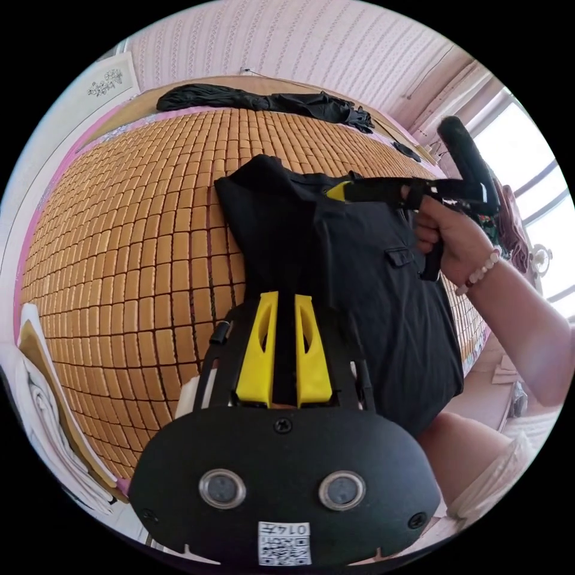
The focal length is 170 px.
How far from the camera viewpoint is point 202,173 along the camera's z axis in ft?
0.783

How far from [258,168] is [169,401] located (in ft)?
1.165

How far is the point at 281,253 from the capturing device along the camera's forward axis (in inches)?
9.06

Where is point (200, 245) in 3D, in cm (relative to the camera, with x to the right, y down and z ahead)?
(-12.4, -6.6, 21.0)

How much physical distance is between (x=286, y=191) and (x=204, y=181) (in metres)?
0.149

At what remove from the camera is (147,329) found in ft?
0.539

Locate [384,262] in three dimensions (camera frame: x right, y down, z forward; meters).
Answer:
(0.182, -0.059, 0.289)

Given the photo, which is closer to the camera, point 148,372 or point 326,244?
point 148,372

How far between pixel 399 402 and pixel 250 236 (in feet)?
1.196

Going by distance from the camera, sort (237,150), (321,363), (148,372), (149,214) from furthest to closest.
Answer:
1. (237,150)
2. (149,214)
3. (148,372)
4. (321,363)

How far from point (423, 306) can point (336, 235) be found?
0.813 ft

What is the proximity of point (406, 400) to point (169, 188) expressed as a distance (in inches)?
22.24

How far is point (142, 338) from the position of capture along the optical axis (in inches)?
6.28

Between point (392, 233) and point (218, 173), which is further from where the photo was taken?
point (392, 233)

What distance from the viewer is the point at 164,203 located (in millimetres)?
210

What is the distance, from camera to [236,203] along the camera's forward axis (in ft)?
0.755

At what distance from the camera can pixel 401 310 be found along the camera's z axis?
10.60 inches

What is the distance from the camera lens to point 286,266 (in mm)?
226

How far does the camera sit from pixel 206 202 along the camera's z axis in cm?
22.7

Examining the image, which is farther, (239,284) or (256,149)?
(256,149)

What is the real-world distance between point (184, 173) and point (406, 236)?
503 mm

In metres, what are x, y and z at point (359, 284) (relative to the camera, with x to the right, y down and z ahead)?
(0.112, -0.013, 0.258)

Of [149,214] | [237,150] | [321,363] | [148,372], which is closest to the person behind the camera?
[321,363]
